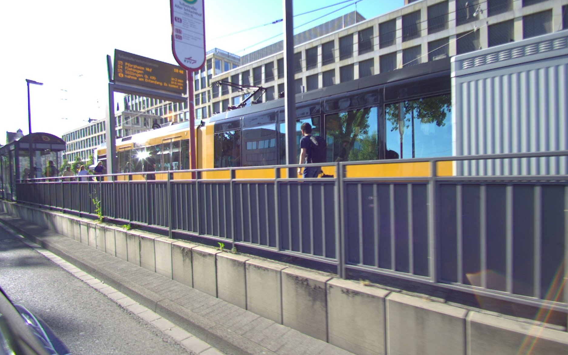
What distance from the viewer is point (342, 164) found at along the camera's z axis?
2507 millimetres

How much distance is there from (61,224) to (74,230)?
710 millimetres

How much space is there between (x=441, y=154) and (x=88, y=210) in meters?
7.69

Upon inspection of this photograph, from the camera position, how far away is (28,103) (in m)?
11.4

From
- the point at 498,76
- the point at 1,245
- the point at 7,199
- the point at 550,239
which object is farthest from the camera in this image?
the point at 7,199

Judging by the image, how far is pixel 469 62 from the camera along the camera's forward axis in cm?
215

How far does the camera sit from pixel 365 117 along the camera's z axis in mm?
9853

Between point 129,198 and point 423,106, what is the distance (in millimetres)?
7967

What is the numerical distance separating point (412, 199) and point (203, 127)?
35.1 feet

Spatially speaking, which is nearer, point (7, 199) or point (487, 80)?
point (487, 80)

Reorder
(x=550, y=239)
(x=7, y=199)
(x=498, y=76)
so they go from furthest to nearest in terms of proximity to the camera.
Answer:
(x=7, y=199) > (x=498, y=76) > (x=550, y=239)

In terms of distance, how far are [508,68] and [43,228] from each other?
1123cm

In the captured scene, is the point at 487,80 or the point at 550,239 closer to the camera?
the point at 550,239

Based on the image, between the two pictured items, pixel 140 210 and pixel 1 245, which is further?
pixel 1 245

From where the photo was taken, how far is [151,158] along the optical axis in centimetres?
1222

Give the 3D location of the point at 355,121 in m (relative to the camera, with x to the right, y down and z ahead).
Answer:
(2.40, -1.83, 10.22)

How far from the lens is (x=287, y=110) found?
2894 millimetres

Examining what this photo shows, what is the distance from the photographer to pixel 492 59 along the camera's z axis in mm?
2065

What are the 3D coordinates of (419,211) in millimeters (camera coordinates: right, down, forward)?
(953, 232, 2136)

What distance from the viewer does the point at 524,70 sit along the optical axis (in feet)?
6.38

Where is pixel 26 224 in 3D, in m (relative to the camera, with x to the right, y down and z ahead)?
(-8.68, 1.52, 10.17)

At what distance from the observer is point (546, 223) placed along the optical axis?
1690mm

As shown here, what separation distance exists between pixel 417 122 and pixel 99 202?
27.5 ft
